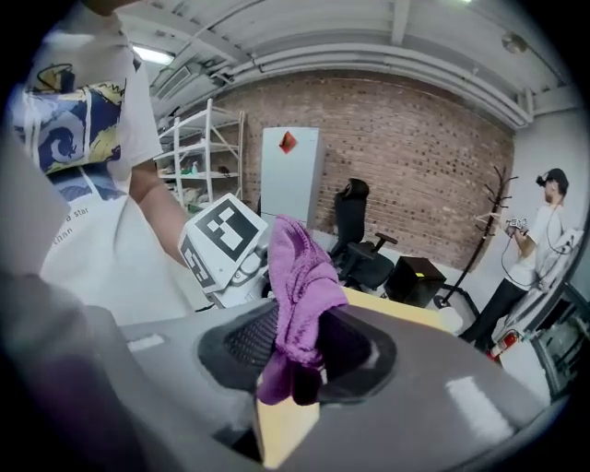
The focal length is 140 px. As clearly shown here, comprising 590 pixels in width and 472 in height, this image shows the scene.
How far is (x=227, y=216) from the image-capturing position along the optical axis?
11.5 cm

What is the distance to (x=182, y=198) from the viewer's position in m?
2.072

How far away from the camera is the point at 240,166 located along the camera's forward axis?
6.405ft

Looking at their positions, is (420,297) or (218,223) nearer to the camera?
(218,223)

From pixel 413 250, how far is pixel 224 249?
7.079 ft

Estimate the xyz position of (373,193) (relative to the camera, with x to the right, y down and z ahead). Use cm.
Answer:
(90.6, -49.6, 150.9)

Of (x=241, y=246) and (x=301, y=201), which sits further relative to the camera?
(x=301, y=201)

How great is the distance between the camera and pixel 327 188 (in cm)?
170.7

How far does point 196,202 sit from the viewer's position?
2183 mm

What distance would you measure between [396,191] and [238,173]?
2.231 meters

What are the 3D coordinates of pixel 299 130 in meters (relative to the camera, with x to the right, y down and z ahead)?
(0.008, -0.869, 1.002)

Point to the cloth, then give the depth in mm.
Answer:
(300,296), 92 mm

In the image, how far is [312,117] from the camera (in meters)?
1.414

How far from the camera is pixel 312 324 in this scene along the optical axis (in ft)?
0.262

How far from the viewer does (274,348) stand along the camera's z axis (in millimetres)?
80

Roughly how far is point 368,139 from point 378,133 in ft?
0.462

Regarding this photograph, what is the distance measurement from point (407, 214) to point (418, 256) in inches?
25.32

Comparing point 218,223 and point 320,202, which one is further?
point 320,202
